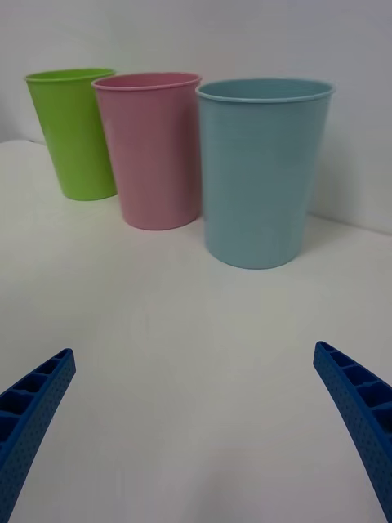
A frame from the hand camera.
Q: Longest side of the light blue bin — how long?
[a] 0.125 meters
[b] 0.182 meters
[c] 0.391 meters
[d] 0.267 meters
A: d
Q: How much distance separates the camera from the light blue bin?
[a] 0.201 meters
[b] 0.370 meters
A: b
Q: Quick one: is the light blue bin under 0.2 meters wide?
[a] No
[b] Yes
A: b
